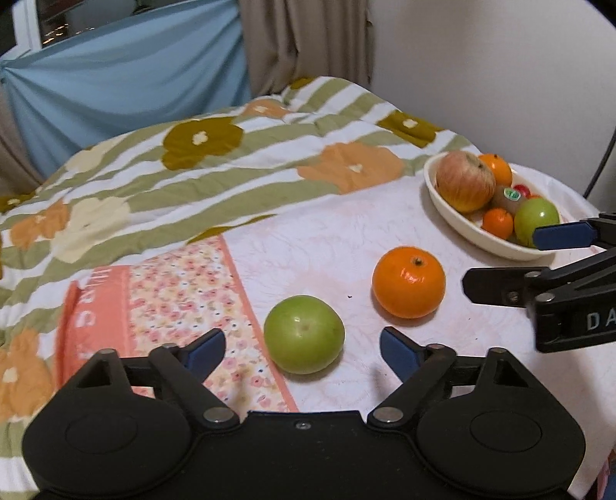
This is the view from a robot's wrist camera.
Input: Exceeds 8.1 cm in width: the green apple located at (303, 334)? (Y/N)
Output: N.
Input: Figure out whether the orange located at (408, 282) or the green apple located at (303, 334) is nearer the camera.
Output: The green apple.
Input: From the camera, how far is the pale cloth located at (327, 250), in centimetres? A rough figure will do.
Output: Approx. 27 cm.
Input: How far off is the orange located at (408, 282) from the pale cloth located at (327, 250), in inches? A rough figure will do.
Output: Approx. 4 in.
